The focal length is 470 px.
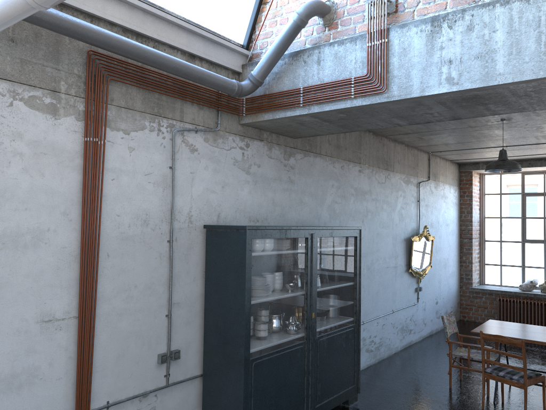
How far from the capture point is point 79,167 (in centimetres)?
377

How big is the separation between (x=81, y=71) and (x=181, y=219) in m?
1.59

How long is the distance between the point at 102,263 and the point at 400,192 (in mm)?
6313

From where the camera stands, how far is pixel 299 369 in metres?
5.17

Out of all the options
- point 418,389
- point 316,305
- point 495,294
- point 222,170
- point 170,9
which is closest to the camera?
point 170,9

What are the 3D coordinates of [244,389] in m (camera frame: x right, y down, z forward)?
(-0.27, 1.72, 4.41)

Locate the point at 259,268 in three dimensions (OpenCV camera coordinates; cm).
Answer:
(-13, 63, 467)

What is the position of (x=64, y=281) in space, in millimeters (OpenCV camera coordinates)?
(-1613, 593, 3664)

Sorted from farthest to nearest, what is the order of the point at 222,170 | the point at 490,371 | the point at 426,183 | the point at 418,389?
the point at 426,183 > the point at 418,389 > the point at 490,371 > the point at 222,170

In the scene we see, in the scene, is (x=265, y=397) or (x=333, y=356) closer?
(x=265, y=397)

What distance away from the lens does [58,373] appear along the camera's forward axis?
142 inches

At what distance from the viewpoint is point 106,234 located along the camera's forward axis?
395 centimetres

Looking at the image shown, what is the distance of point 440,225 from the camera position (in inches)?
420

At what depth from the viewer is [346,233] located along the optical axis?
6012 mm

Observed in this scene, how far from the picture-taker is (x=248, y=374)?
176 inches

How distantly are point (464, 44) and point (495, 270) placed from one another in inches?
380

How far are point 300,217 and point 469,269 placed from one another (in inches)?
283

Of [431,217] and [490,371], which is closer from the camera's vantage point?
[490,371]

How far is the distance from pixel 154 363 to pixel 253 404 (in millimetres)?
1034

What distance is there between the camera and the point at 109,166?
398cm

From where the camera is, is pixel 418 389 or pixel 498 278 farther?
pixel 498 278

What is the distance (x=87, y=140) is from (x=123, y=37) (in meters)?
0.89

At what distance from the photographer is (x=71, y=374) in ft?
12.1
